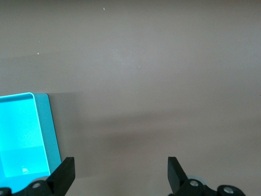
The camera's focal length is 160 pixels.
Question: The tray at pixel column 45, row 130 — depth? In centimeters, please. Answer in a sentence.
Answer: Relative to the camera, the tray at pixel column 45, row 130 sits at a depth of 52.8 centimeters.

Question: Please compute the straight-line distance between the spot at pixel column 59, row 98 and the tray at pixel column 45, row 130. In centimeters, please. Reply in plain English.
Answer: Straight-line distance, the spot at pixel column 59, row 98 to the tray at pixel column 45, row 130: 12.2 centimeters.

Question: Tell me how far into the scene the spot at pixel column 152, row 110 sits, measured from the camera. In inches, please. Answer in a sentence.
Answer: The range from the camera to the spot at pixel column 152, row 110 is 23.3 inches.

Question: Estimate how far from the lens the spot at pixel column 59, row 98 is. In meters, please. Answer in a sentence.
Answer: In this image, the depth of the spot at pixel column 59, row 98 is roughly 0.581 meters.

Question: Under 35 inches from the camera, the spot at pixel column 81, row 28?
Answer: yes

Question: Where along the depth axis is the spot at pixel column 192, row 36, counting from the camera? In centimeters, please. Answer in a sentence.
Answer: The spot at pixel column 192, row 36 has a depth from the camera of 56.1 centimeters.

